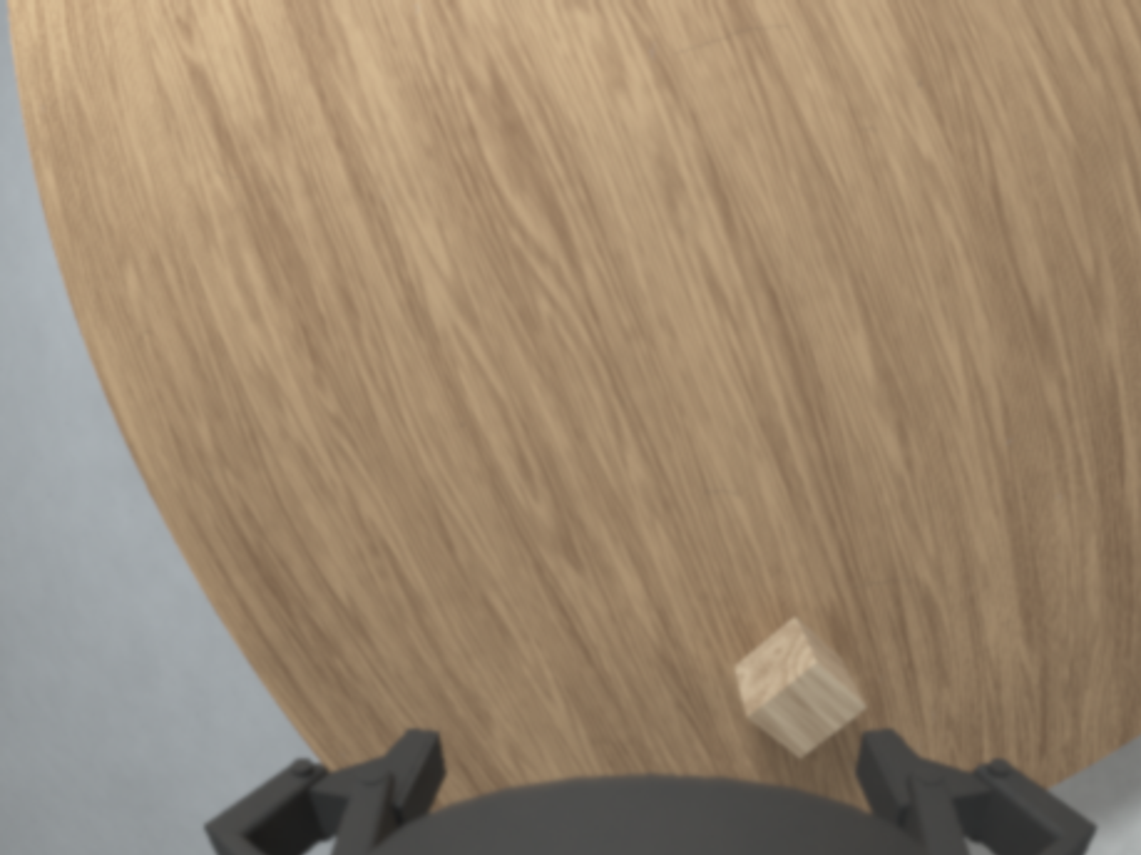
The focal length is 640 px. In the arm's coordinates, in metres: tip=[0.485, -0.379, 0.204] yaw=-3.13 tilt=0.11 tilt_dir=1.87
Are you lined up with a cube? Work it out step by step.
Cube: pixel (796, 689)
Spot straight below the gripper: (640, 514)
Gap right in the picture ≈ 0.061 m
Gap up in the picture ≈ -0.062 m
Picture right, in the arm's axes = (cos(yaw), sin(yaw)) = (cos(-3.13), sin(-3.13)) = (-1.000, -0.012)
Picture up, in the arm's axes = (-sin(yaw), cos(yaw)) = (0.012, -1.000)
Move = gap right × picture right + gap up × picture up = 0.061 × (-1.000, -0.012) + (-0.062) × (0.012, -1.000) = (-0.062, 0.061) m
Goal = tip + move = (0.485, -0.379) + (-0.062, 0.061) = (0.423, -0.318) m
Distance to move = √((-0.062)² + 0.061²) = 0.087 m
Lined up (within 0.02 m)? 0.087 ≥ 0.02, so no
